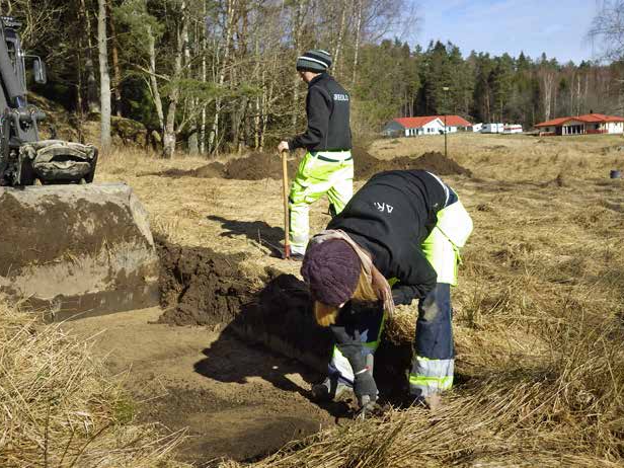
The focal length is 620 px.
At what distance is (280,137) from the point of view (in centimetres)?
2263

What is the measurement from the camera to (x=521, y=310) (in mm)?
4282

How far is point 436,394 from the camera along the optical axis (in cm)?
323

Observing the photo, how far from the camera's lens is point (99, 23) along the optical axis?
17.6 meters

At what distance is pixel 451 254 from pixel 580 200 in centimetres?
711

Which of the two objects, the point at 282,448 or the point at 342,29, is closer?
the point at 282,448

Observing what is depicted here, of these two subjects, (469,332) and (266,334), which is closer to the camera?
(469,332)

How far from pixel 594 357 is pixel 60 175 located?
16.0ft

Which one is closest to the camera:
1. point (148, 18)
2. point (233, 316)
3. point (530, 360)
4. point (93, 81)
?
point (530, 360)

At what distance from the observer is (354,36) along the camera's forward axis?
27221mm

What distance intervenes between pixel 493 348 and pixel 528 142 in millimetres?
34214

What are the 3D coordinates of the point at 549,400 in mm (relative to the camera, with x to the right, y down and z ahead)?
(1070, 751, 2815)

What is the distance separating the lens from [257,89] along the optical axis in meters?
17.6

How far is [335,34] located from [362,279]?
80.1ft

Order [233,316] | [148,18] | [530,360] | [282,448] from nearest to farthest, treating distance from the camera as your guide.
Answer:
[282,448] < [530,360] < [233,316] < [148,18]

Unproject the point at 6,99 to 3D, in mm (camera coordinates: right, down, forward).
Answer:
(-3299, -1450, 6575)

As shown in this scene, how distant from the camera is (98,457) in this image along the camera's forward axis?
2584 mm

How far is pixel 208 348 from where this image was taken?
4912mm

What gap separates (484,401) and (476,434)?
1.42 ft

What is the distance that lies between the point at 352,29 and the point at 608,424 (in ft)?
86.4

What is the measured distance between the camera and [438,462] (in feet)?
8.09

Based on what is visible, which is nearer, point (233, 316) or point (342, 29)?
point (233, 316)

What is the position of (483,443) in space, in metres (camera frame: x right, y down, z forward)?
(0.71, 0.87, 2.58)
